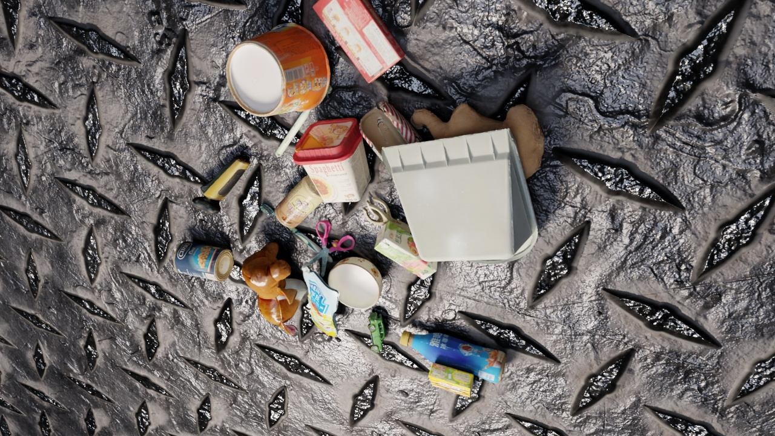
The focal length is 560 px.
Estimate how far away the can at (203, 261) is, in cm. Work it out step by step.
Endpoints: (174, 254), (233, 267)
Real size: about 13.5 cm
Size in pixels = sqrt((233 - 174)^2 + (267 - 254)^2) = 60 px
Distance from the camera = focal length * real size / size in pixels = 560 * 13.5 / 60 = 126.0 cm
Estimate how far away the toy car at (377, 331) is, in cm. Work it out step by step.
Endpoints: (373, 310), (380, 352)
Real size: about 9.1 cm
Size in pixels = sqrt((380 - 373)^2 + (352 - 310)^2) = 43 px
Distance from the camera = focal length * real size / size in pixels = 560 * 9.1 / 43 = 118.5 cm
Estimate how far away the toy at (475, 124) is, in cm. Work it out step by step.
Endpoints: (413, 112), (540, 166)
Real size: about 22.5 cm
Size in pixels = sqrt((540 - 413)^2 + (166 - 112)^2) = 138 px
Distance from the camera = focal length * real size / size in pixels = 560 * 22.5 / 138 = 91.3 cm
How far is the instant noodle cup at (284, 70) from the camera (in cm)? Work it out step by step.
Endpoints: (226, 71), (330, 71)
Real size: about 17.4 cm
Size in pixels = 330 - 226 = 104 px
Distance from the camera = focal length * real size / size in pixels = 560 * 17.4 / 104 = 93.7 cm
